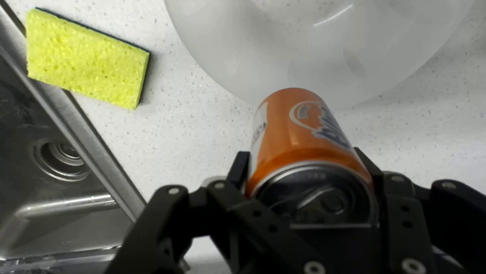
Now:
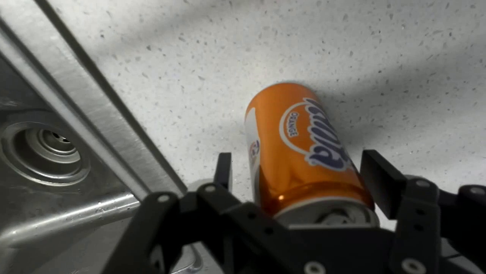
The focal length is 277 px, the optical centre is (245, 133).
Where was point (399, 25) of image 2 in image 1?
[250, 138]
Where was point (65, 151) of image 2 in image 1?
[74, 157]
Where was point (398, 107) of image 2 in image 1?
hidden
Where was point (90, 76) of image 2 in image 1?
[97, 140]
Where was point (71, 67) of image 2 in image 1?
[88, 136]
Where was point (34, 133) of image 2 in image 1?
[55, 143]
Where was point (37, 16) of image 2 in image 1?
[76, 115]
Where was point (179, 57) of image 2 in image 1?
[142, 138]
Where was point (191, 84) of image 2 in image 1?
[148, 150]
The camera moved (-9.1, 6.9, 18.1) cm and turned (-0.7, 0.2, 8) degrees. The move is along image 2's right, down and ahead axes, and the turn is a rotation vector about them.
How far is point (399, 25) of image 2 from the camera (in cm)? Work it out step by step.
Same point in image 1: (250, 138)
Lens distortion: small
Without the rotation = (250, 138) rotated by (0.7, -0.2, -8) degrees = (249, 134)
Shift in x = 249 − 399 = -150 px
Pixels from centre = 249 − 245 = 4 px
Depth = (focal length × move right − pixels from centre × move ahead) ÷ shift = (277 × (-9.1) − 4 × 18.1) ÷ (-150) = (-2520.7 − 72.4) ÷ (-150) = -2593.1 ÷ (-150) = 17.3 cm
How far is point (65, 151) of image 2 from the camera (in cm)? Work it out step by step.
Same point in image 1: (74, 157)
Lens distortion: small
Without the rotation = (74, 157) rotated by (0.7, -0.2, -8) degrees = (78, 177)
Shift in y = 177 − 151 = 26 px
Pixels from centre = 177 − 133 = 44 px
Depth = (focal length × move down − pixels from centre × move ahead) ÷ shift = (277 × 6.9 − 44 × 18.1) ÷ 26 = (1911.3 − 796.4) ÷ 26 = 1114.9 ÷ 26 = 42.9 cm
